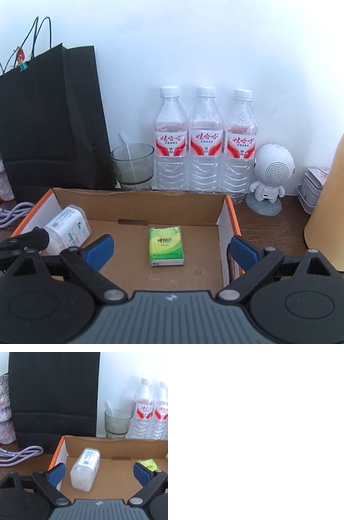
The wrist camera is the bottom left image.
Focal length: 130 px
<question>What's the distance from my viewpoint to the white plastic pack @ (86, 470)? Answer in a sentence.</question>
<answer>The estimated depth of the white plastic pack @ (86, 470) from the camera is 24.6 cm.</answer>
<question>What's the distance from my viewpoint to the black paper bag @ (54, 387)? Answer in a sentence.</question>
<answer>The estimated depth of the black paper bag @ (54, 387) from the camera is 28.6 cm.</answer>
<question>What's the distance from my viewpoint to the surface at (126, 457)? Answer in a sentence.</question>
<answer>The estimated depth of the surface at (126, 457) from the camera is 35.2 cm.</answer>
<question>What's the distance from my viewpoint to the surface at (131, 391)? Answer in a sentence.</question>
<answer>The estimated depth of the surface at (131, 391) from the camera is 37.1 cm.</answer>
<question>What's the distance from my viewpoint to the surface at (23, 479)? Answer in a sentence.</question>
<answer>The estimated depth of the surface at (23, 479) from the camera is 8.8 cm.</answer>
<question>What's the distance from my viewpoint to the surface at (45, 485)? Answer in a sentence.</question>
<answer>The estimated depth of the surface at (45, 485) from the camera is 7.9 cm.</answer>
